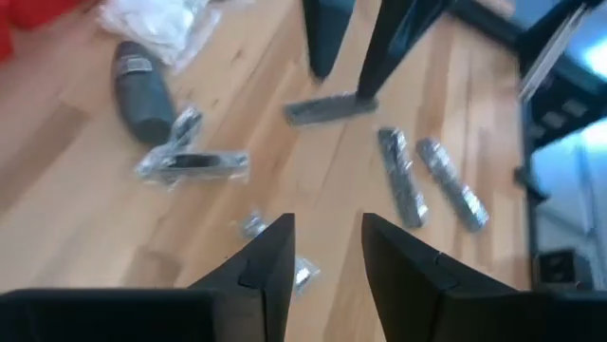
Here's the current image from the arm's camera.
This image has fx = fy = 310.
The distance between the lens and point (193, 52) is 33.2 centimeters.
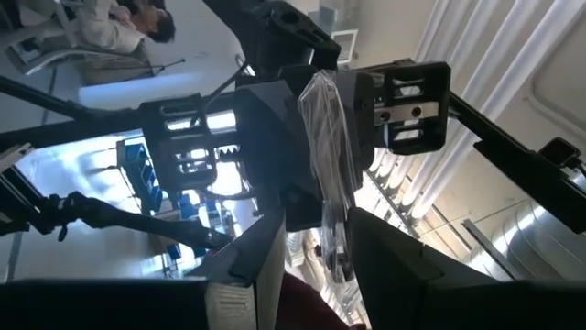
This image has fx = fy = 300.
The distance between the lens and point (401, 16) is 229.0 centimeters.
